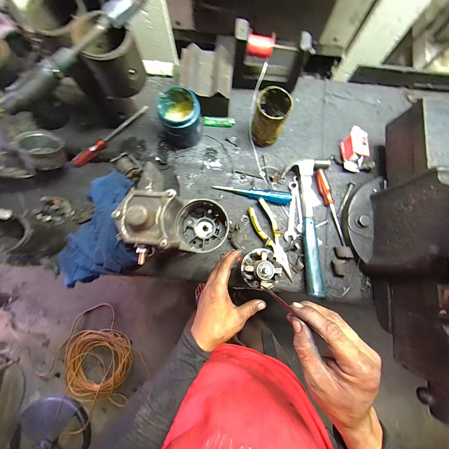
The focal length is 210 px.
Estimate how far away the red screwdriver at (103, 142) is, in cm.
52.4
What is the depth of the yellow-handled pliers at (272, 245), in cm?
49.2
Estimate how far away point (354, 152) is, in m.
0.490
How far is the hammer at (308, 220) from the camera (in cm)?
48.2
